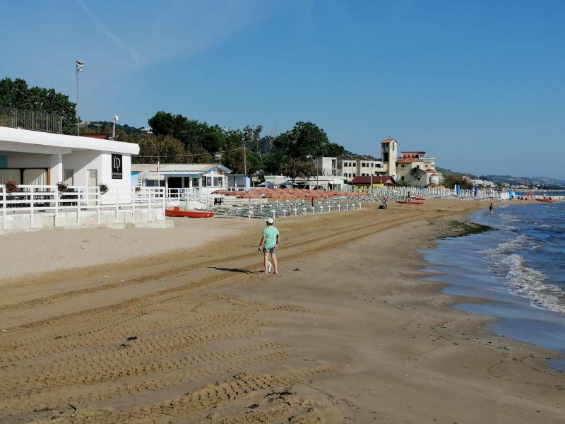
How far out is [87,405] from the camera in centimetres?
504

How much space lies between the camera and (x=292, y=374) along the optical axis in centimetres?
616

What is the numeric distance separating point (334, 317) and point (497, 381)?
3.54 meters

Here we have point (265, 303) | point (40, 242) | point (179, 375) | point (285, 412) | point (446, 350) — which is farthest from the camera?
point (40, 242)

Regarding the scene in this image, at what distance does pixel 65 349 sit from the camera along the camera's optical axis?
685cm

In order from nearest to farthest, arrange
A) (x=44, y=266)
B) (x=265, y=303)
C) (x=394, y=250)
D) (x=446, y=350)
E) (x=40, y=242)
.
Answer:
1. (x=446, y=350)
2. (x=265, y=303)
3. (x=44, y=266)
4. (x=40, y=242)
5. (x=394, y=250)

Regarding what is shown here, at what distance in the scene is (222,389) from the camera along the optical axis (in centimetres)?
554

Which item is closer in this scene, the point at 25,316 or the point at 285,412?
the point at 285,412

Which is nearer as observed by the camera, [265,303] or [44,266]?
[265,303]

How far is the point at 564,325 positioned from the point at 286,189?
109 feet

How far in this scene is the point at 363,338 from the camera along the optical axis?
27.3 ft

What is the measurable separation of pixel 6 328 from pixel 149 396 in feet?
12.2

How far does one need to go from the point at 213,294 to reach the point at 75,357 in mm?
4592

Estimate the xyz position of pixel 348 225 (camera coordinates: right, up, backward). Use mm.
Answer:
(3947, -781, -31453)

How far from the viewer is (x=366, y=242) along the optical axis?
2386 cm

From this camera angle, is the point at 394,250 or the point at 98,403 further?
the point at 394,250

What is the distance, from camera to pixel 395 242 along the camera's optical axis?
25.2 meters

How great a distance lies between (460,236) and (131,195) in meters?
18.8

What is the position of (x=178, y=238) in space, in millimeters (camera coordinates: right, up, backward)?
(-3941, -1002, -19906)

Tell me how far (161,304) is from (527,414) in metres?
6.43

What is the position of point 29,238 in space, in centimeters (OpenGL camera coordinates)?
(-764, -80, -1588)

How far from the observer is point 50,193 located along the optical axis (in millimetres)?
19047

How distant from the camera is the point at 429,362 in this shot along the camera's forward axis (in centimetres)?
728
